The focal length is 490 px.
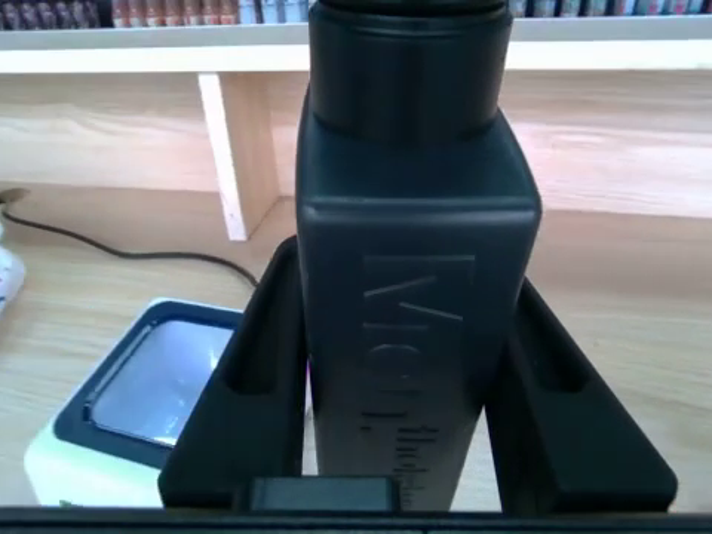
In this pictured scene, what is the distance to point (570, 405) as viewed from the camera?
0.253 feet

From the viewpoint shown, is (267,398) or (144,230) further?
(144,230)

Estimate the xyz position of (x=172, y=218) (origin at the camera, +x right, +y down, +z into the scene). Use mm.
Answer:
(-187, -49, 495)

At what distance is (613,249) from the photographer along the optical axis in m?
0.413

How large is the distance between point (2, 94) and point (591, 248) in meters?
0.639

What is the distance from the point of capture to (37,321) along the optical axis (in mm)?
351

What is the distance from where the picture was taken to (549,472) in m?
0.068

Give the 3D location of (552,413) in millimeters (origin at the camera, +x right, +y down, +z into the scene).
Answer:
(31, 23, 76)

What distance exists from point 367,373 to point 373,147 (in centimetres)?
3.9

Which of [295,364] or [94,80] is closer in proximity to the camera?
[295,364]

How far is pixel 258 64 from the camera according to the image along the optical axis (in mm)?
377

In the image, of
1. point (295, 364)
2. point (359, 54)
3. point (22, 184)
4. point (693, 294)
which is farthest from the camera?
point (22, 184)

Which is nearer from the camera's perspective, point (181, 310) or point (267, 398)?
point (267, 398)

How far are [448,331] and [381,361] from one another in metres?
0.013

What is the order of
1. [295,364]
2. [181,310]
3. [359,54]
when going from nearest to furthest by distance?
1. [359,54]
2. [295,364]
3. [181,310]

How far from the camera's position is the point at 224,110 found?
0.389 metres

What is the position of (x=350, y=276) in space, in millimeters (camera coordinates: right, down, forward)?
(-1, 1, 72)

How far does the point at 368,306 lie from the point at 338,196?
1.9 cm

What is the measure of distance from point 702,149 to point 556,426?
0.455m

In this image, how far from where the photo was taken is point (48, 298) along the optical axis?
14.80 inches

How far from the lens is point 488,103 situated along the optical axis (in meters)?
0.073

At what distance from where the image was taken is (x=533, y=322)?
0.098 meters

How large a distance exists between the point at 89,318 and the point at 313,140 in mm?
338
